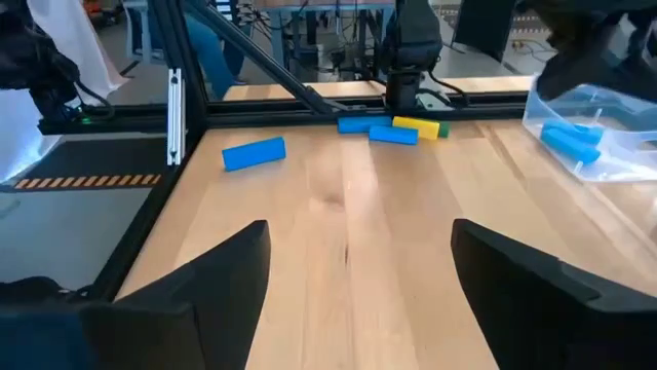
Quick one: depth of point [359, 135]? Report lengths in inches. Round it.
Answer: Maybe 22 in.
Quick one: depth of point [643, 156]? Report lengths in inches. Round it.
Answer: Maybe 16 in.
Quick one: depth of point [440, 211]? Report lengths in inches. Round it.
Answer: Maybe 16 in.
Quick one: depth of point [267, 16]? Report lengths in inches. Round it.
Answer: Maybe 69 in.
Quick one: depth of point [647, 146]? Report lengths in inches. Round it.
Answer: Maybe 16 in.
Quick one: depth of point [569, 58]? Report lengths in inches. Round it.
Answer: Maybe 10 in.
